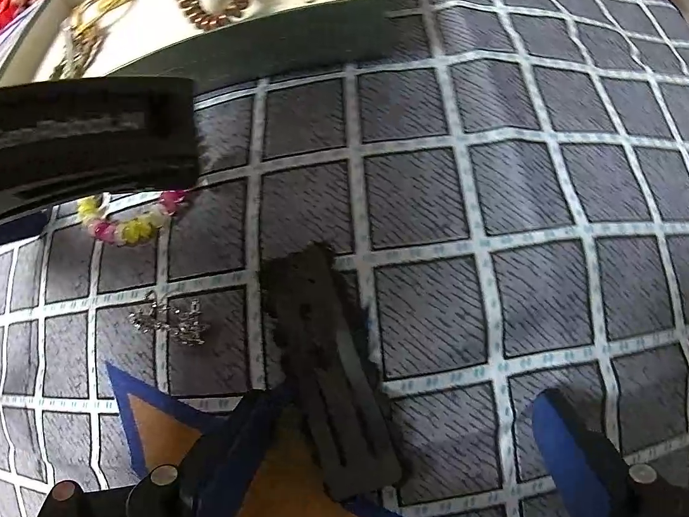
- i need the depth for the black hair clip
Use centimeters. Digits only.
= 11.8
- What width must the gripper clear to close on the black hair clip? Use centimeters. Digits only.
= 2.7
